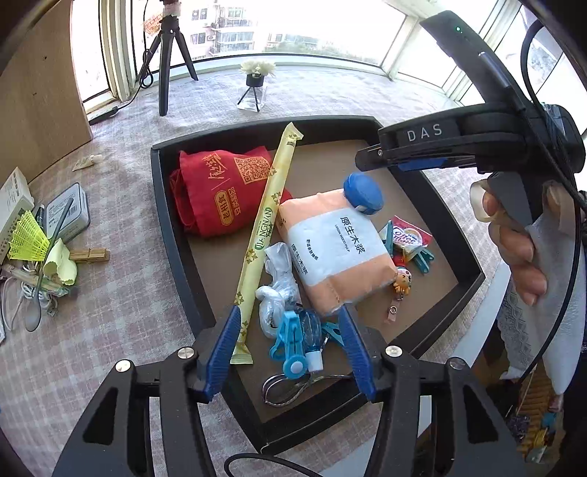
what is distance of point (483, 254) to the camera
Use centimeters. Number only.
32.6
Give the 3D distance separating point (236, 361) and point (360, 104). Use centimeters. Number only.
55.4
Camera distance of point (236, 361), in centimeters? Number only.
17.2
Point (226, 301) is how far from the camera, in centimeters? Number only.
20.1
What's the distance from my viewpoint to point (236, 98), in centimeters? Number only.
34.4
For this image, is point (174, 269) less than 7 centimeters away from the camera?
No.
